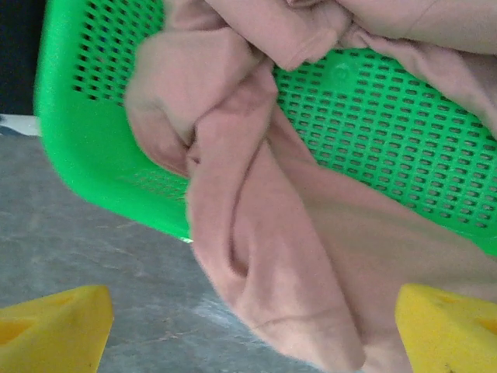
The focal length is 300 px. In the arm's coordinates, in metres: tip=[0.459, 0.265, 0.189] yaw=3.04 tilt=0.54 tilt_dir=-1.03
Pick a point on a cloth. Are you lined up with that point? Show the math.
Cloth: pixel (309, 254)
Spot straight below the gripper: (288, 258)
Error right in the picture ~ 0.010 m
Error up in the picture ~ 0.003 m
Picture right, in the arm's axes = (cos(yaw), sin(yaw)) = (cos(3.04), sin(3.04)) = (-0.995, 0.101)
Picture up, in the arm's axes = (-sin(yaw), cos(yaw)) = (-0.101, -0.995)
Move = error right * picture right + error up * picture up = 0.010 * (-0.995, 0.101) + 0.003 * (-0.101, -0.995) = (-0.010, -0.002) m
Goal = tip + move = (0.459, 0.265) + (-0.010, -0.002) = (0.449, 0.263) m
Length of the move = sqrt((-0.010)**2 + (-0.002)**2) = 0.010 m
Lined up (within 0.02 m)? 0.010 < 0.02, so yes
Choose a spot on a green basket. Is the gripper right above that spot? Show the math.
Green basket: pixel (375, 124)
Spot straight below the gripper: (288, 258)
Error right in the picture ~ 0.041 m
Error up in the picture ~ 0.077 m
Picture right, in the arm's axes = (cos(yaw), sin(yaw)) = (cos(3.04), sin(3.04)) = (-0.995, 0.101)
Picture up, in the arm's axes = (-sin(yaw), cos(yaw)) = (-0.101, -0.995)
Move = error right * picture right + error up * picture up = 0.041 * (-0.995, 0.101) + 0.077 * (-0.101, -0.995) = (-0.049, -0.072) m
Goal = tip + move = (0.459, 0.265) + (-0.049, -0.072) = (0.410, 0.193) m
Length of the move = sqrt((-0.049)**2 + (-0.072)**2) = 0.087 m
Lined up (within 0.02 m)? 0.087 >= 0.02, so no
